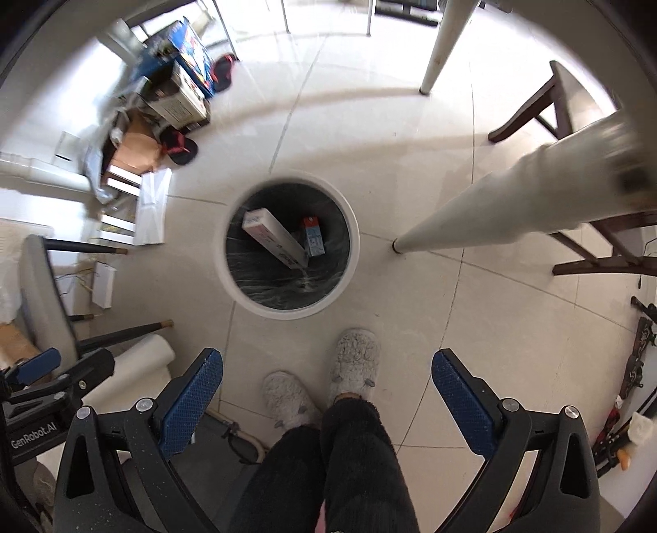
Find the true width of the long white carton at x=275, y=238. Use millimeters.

58 mm

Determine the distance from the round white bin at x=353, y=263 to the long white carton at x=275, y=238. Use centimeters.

16.8 cm

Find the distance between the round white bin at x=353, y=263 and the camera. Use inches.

15.4 in

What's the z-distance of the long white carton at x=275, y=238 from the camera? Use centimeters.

47.0 cm

